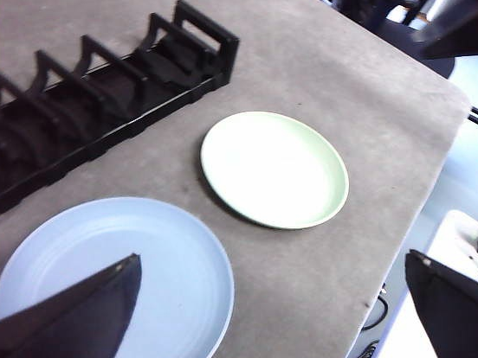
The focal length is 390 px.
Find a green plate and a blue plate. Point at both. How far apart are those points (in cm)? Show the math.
Green plate: at (274, 169), depth ≈ 53.9 cm
Blue plate: at (177, 289), depth ≈ 39.4 cm
Difference in the image plane ≈ 15.9 cm
Depth difference = 53.9 - 39.4 = 14.5 cm
Distance = √(difference in the image plane² + depth difference²) = √(15.9² + 14.5²) = 21.5 cm
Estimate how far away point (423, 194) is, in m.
0.598
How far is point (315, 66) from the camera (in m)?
0.745
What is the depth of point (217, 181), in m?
0.490
